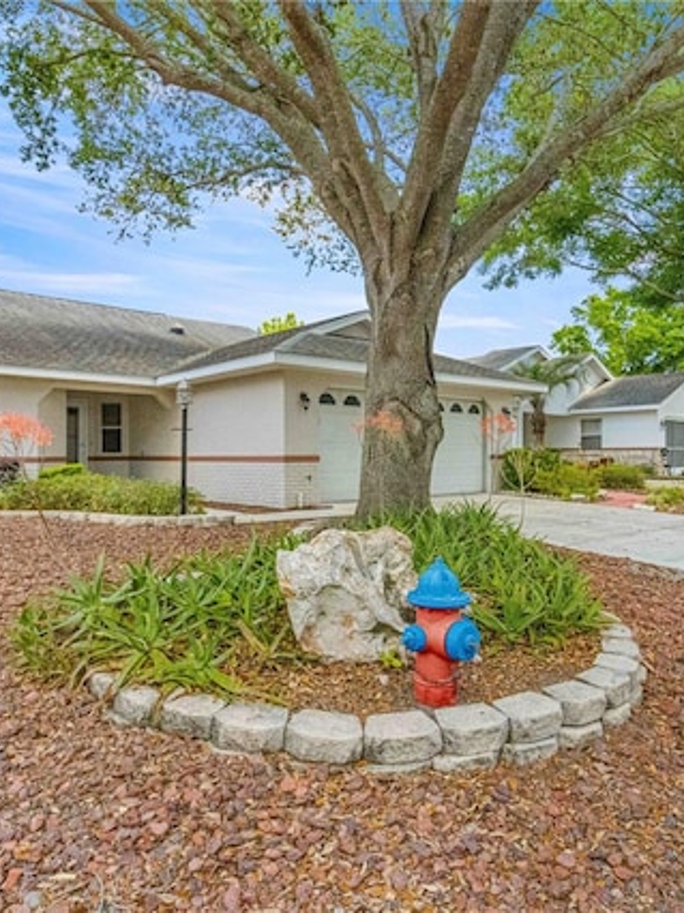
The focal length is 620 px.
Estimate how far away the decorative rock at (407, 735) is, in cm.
243.0
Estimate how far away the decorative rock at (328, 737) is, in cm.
243.4
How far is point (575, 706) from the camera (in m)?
2.78
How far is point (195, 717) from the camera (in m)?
2.61
